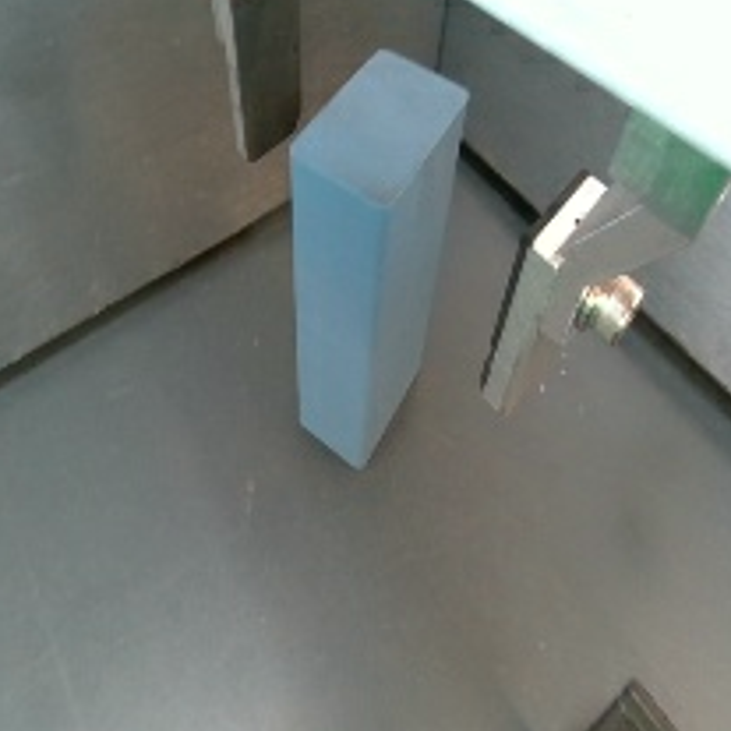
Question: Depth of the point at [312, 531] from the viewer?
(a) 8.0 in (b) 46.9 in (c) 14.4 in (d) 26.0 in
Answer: a

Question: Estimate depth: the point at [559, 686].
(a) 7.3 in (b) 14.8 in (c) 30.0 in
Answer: a

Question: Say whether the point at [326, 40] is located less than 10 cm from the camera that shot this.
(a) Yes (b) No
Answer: b

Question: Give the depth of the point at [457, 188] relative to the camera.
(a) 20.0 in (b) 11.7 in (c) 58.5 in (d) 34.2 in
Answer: b

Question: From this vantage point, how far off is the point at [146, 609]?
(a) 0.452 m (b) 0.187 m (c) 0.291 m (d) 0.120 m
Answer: b

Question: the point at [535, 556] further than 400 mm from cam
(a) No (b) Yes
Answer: a

